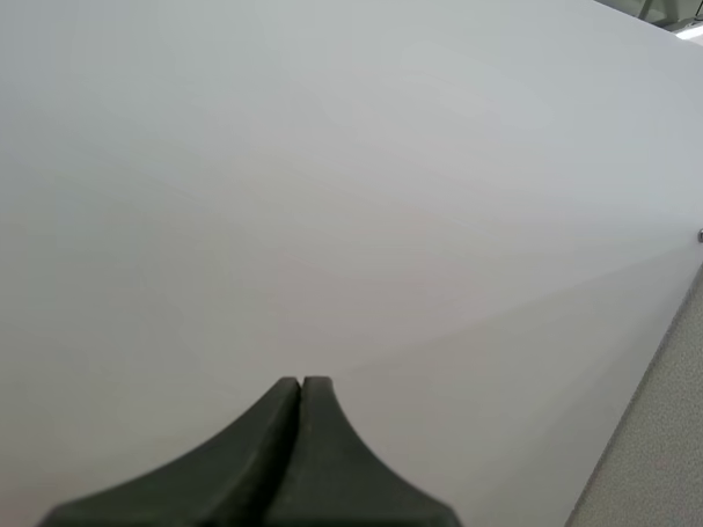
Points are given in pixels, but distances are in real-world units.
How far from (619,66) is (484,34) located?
0.130 m

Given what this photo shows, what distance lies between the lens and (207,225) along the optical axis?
41.8cm

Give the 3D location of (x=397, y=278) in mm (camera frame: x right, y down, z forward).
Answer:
(46, 15, 446)

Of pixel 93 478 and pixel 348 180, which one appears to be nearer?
pixel 348 180

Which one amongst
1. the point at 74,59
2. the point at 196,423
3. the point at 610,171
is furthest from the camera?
the point at 196,423

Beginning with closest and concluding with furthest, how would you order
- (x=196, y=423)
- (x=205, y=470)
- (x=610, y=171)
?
(x=205, y=470)
(x=610, y=171)
(x=196, y=423)

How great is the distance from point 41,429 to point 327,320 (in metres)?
0.321

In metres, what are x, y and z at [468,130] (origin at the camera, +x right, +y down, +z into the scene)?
(0.107, -0.122, 0.412)

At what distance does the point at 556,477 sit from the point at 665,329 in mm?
214

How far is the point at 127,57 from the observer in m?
0.374

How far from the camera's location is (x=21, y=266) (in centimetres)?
41.5

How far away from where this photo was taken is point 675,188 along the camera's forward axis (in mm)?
442

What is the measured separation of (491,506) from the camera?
0.531 m

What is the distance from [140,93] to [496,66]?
30.9 centimetres

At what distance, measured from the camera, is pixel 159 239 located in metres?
0.418

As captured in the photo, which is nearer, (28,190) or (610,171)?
(28,190)

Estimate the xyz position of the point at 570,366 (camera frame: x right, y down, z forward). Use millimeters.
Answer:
(241, 114, 487)

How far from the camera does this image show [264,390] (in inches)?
18.40

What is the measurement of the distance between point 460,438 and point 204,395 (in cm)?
28.5

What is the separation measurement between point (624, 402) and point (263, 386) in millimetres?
409

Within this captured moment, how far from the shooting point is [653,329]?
0.483 m

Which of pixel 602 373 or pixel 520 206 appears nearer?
pixel 520 206

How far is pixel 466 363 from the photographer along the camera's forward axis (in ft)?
1.563
